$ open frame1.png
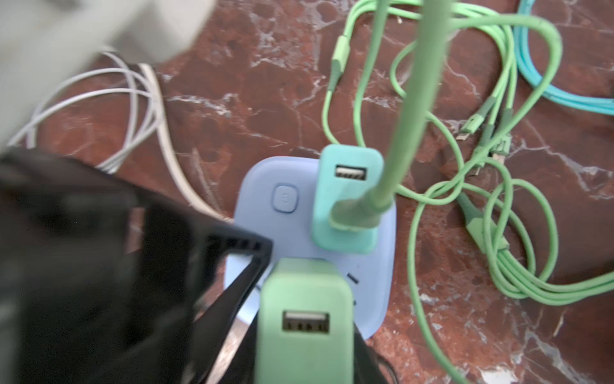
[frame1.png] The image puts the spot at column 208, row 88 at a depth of 18.1 centimeters.
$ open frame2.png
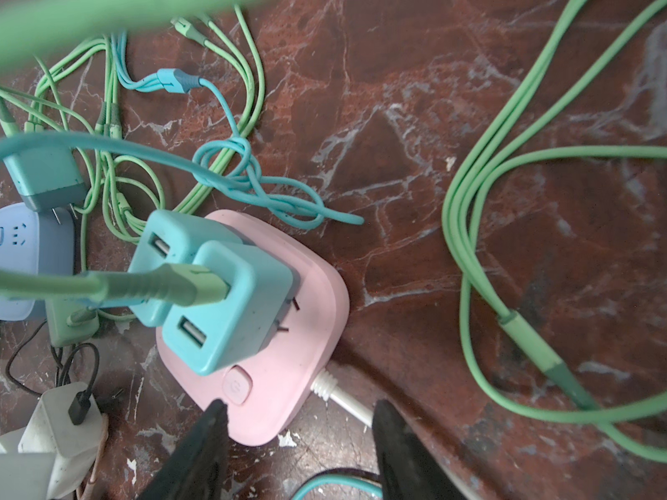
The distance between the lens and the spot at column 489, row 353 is 13.6 centimeters.
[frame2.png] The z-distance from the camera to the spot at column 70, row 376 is 22.4 centimeters.
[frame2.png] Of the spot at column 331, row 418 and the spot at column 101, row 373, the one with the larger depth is the spot at column 101, row 373.
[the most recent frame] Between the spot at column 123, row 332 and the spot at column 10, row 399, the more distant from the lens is the spot at column 10, row 399.
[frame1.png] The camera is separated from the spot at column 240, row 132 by 17.4 centimeters.
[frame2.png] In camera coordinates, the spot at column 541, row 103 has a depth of 13.7 centimeters.
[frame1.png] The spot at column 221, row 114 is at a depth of 17.7 centimeters.
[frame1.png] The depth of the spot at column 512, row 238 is 15.2 centimeters.
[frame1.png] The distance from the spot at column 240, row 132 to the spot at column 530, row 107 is 20.7 centimeters.
